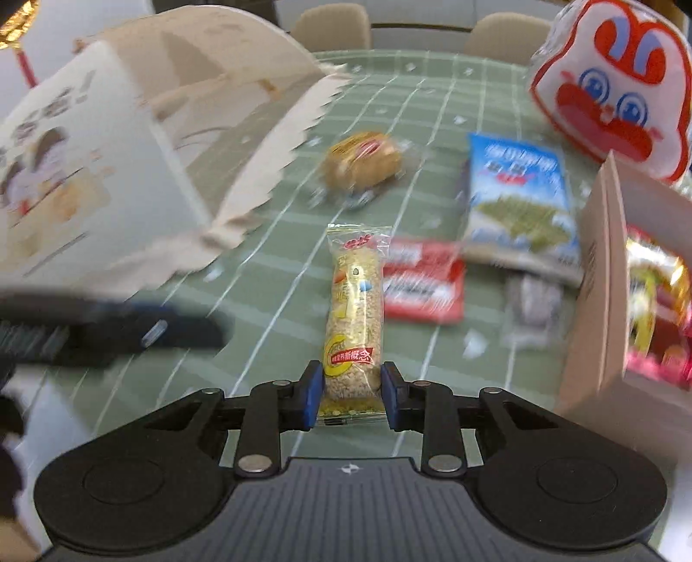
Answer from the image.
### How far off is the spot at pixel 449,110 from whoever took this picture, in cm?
About 35.8 cm.

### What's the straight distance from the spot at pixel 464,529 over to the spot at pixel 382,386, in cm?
About 8.7 cm.

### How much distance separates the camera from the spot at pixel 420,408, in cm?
About 9.0 cm.

